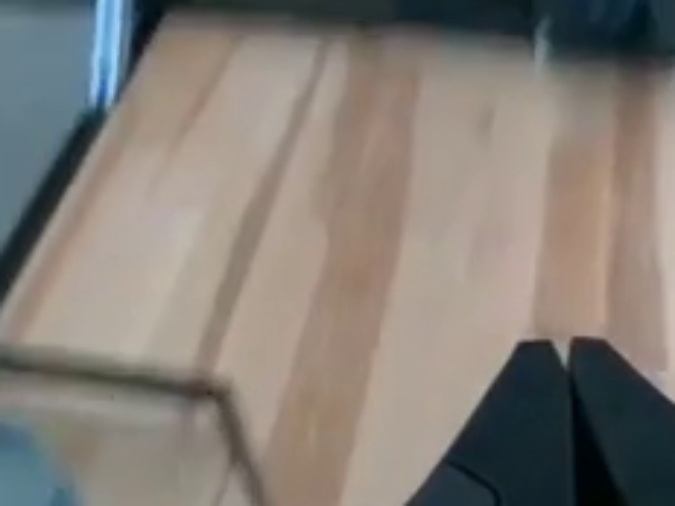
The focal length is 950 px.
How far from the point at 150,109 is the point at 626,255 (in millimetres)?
364

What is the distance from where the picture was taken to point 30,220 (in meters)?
0.651

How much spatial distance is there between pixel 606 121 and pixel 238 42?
300mm

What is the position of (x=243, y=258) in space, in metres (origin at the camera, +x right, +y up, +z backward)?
(-0.057, -0.003, -0.613)

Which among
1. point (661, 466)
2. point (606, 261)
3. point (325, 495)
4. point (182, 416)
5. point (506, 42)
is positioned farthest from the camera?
point (506, 42)

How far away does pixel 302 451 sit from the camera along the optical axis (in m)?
0.518

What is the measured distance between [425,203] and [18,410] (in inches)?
12.90

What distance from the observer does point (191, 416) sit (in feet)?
1.205

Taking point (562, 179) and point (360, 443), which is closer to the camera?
point (360, 443)

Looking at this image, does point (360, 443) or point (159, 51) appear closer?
point (360, 443)

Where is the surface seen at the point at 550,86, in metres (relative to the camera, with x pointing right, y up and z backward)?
(0.164, 0.127, -0.704)

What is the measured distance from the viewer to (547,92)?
27.63 inches

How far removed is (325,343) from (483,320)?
0.095 metres

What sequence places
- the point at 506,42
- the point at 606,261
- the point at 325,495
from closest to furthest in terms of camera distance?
1. the point at 325,495
2. the point at 606,261
3. the point at 506,42

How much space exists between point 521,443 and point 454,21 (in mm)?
711

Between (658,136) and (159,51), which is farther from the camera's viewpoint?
(159,51)

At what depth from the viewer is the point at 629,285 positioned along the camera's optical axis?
572 mm

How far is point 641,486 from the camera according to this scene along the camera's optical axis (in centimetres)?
6.9

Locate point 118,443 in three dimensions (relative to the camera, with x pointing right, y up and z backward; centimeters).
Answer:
(-7.9, -7.0, -36.3)

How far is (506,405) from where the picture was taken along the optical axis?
8.5 cm

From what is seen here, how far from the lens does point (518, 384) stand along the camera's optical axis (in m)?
0.090

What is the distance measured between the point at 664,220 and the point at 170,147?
347 mm

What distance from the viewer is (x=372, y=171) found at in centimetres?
65.7
